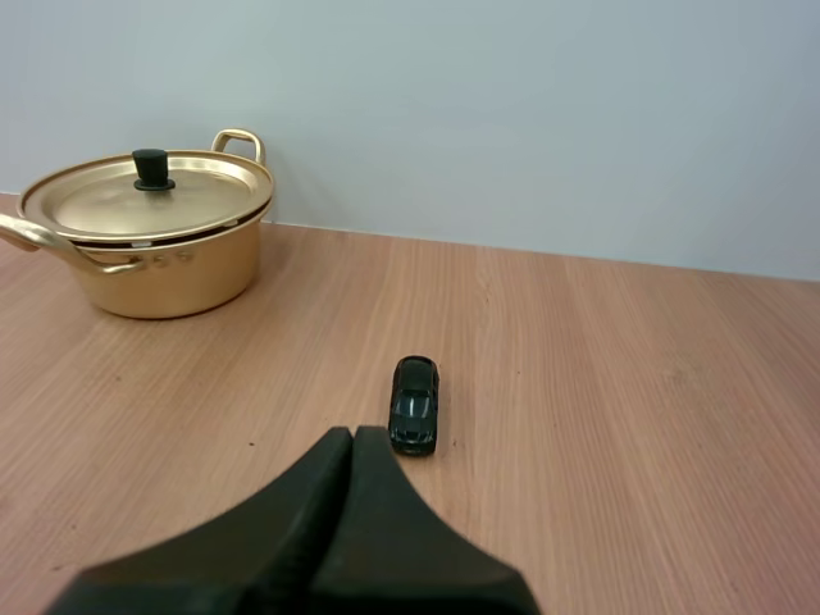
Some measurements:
- A hand reaching in from which edge of the photo is less likely to knock the lid, left or right?
- right
- Which way should the camera pan to push the lid further from the centre of the view, left or right?
- right
